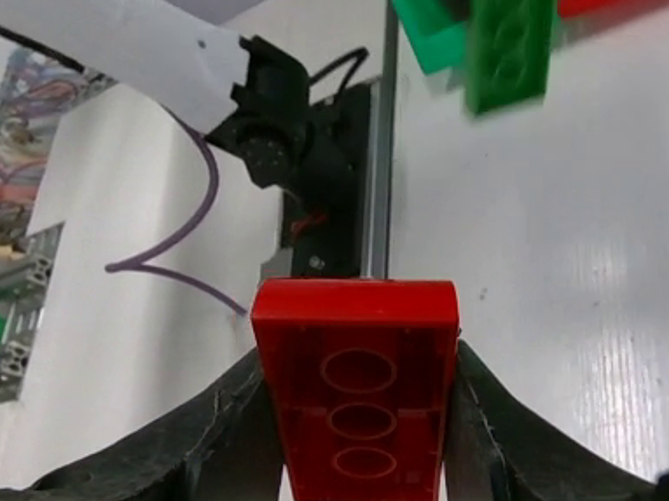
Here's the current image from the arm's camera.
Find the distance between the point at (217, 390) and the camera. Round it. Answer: approx. 11cm
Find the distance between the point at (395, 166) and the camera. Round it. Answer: approx. 60cm
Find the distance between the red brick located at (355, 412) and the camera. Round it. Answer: approx. 13cm
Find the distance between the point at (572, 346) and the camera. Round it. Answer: approx. 43cm
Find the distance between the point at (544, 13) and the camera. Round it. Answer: approx. 23cm
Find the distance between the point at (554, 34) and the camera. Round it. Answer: approx. 54cm
